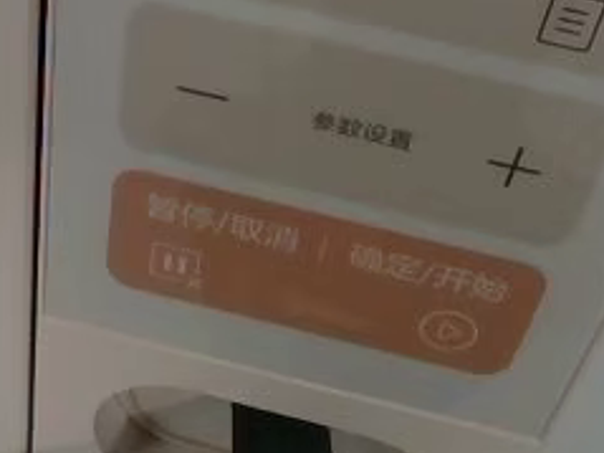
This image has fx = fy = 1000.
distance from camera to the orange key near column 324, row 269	13.6 centimeters
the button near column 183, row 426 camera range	17.7 centimeters
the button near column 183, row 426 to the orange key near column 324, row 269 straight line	5.8 centimeters
